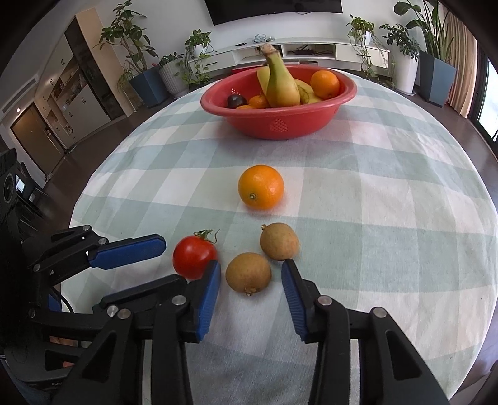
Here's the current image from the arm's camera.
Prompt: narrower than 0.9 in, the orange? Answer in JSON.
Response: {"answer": false}

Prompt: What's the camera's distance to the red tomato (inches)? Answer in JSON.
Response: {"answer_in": 4.7}

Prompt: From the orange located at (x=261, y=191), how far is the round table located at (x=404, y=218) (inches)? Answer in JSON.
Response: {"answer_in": 4.7}

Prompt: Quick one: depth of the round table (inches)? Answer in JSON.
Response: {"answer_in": 4.6}

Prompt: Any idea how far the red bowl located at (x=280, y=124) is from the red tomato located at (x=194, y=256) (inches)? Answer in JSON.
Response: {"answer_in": 5.5}

